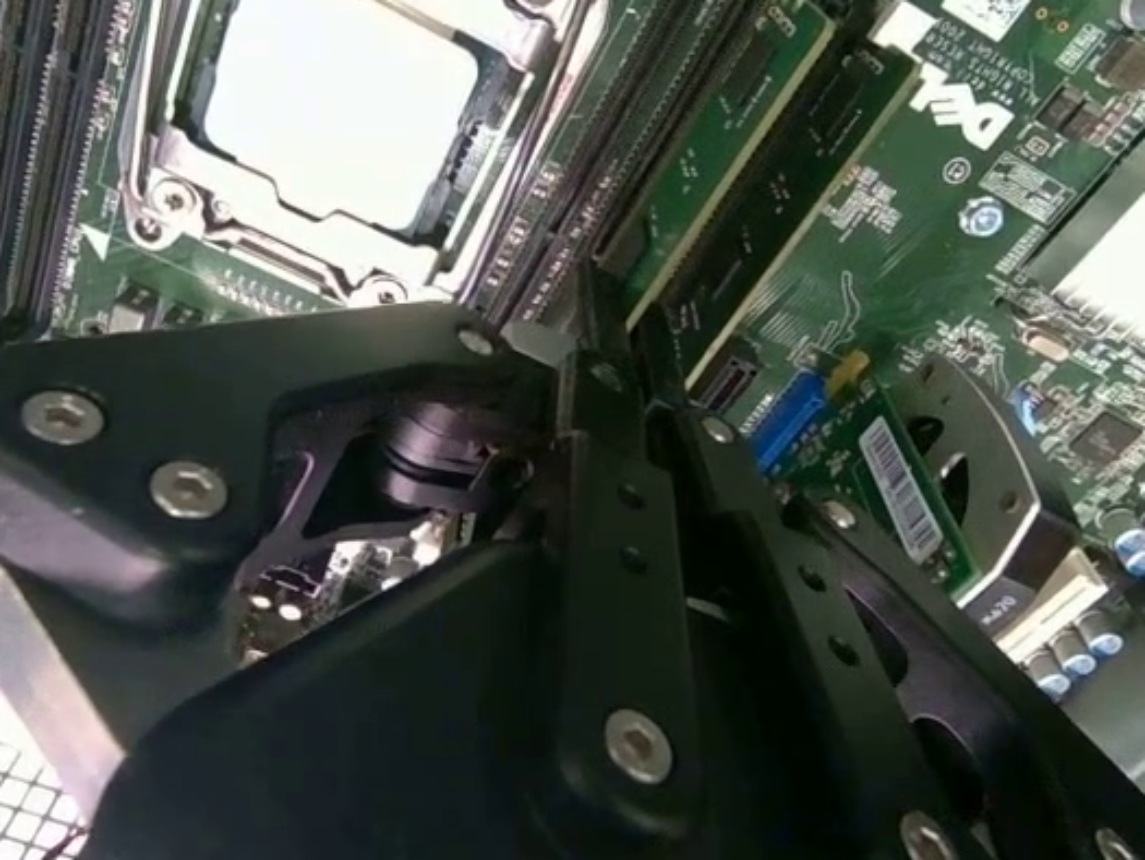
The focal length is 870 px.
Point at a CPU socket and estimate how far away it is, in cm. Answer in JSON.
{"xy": [376, 40], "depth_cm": 15.2}
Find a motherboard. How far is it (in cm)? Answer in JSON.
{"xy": [884, 112], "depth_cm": 13.0}
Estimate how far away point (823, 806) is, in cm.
6.9
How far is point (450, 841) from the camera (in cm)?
5.8
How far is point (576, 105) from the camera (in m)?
0.161
